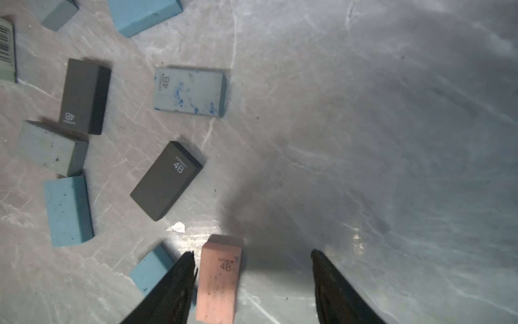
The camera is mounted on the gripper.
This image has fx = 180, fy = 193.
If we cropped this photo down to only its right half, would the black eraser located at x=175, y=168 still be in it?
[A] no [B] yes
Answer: A
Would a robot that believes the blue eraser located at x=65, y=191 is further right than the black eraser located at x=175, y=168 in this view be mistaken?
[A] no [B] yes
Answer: B
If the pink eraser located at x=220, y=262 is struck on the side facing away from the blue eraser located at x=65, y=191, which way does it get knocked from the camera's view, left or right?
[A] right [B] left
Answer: B
